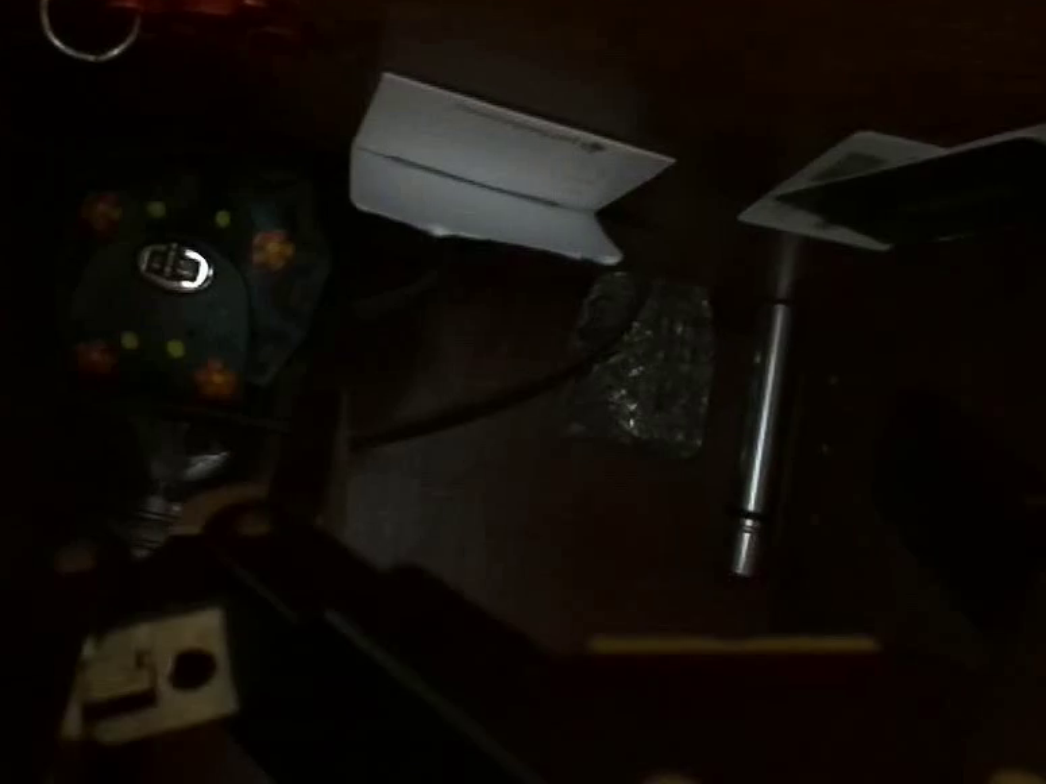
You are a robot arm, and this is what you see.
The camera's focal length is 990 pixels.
- Edge to edge, how wide is the flowered pouch seen at (177, 286)?
- About 3.4 inches.
- Can you tell how far the paper seen at (508, 149) is from the camera?
- About 12.4 inches.
- Depth of the flowered pouch seen at (177, 286) from the viewer?
- About 13.5 inches.
